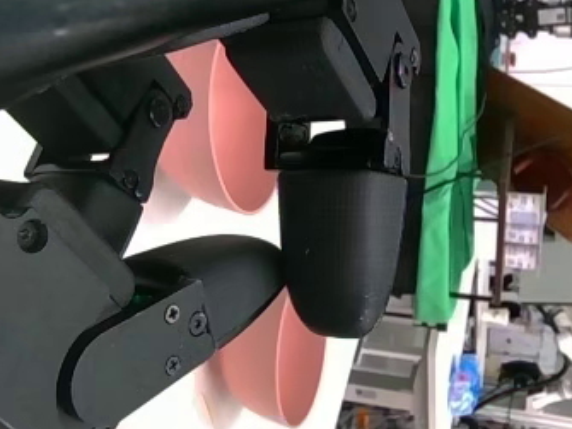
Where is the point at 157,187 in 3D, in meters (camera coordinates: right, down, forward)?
(-0.075, -0.017, 0.403)

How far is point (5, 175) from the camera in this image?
283 millimetres

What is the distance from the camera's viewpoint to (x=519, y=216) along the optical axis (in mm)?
1090

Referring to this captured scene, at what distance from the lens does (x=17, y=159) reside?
0.949ft

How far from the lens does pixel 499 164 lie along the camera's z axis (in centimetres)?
116.6

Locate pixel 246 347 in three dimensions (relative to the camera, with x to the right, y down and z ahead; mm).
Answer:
(-25, 87, 454)

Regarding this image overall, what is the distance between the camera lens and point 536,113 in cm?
120.8

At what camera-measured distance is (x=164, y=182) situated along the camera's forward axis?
16.10 inches

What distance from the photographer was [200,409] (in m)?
0.47

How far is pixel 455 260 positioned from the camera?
1.19 m

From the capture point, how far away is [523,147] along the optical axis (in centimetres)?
120.3

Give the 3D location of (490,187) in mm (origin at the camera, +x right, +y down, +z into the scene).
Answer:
(410, -55, 1334)
